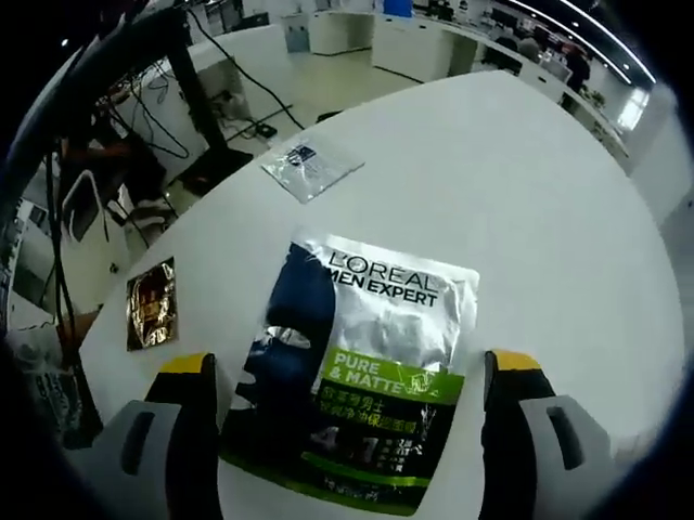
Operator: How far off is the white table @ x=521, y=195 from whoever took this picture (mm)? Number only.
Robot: 160
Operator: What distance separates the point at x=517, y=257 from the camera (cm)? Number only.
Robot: 13.3
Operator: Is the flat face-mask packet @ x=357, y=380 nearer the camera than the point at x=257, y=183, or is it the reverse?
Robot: flat face-mask packet @ x=357, y=380
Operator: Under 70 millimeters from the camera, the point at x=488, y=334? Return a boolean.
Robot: false
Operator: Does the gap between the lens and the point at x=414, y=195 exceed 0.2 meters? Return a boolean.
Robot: false
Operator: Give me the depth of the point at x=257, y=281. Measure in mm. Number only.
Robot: 127
